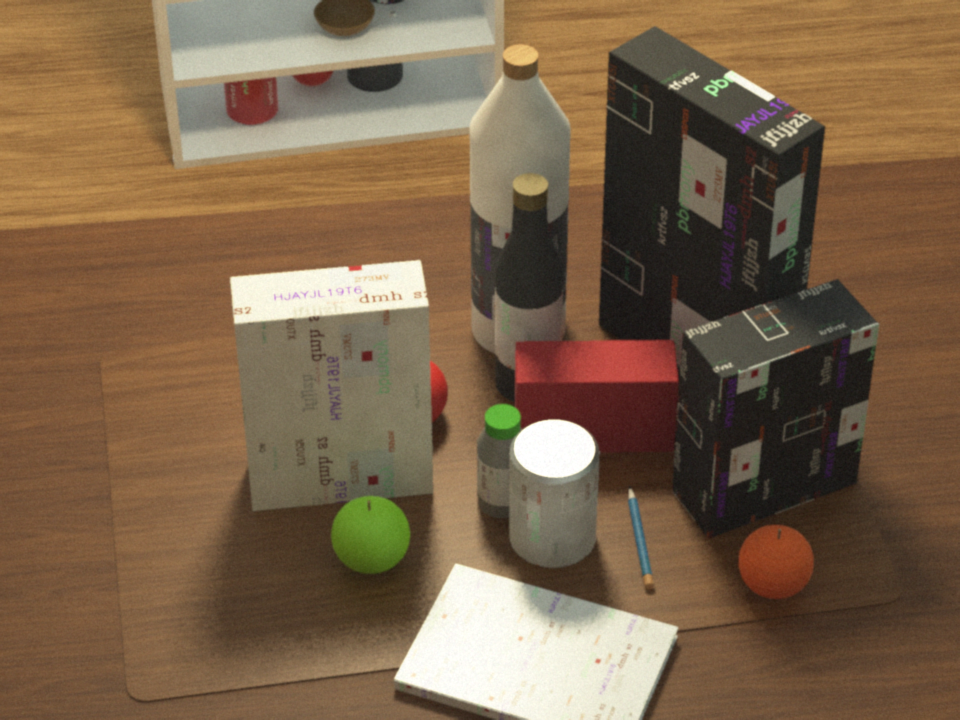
How far is the bottle near (496, 459) from the box near (335, 383)?
15 cm
Estimate the real-world distance between the pen near (640, 541) and the book near (533, 653).
16 cm
Depth to the pen near (640, 541), please.
211 cm
What distance separates the book near (533, 653) from the camera?
201 cm
